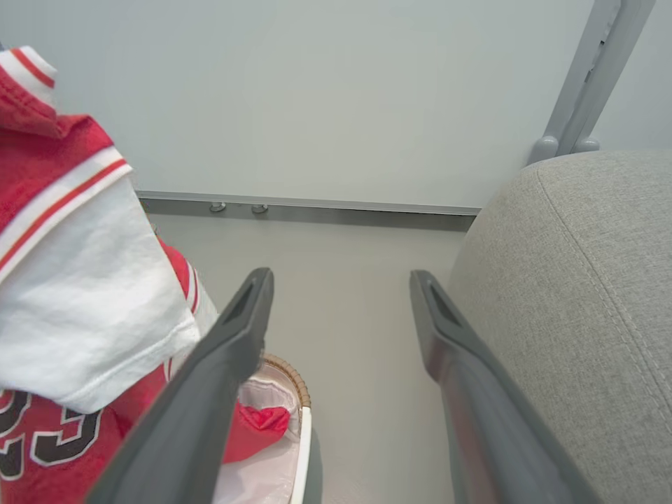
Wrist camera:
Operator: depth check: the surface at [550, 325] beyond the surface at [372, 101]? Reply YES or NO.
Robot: NO
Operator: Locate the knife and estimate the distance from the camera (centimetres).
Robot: knife not found
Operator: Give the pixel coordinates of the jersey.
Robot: [41, 293]
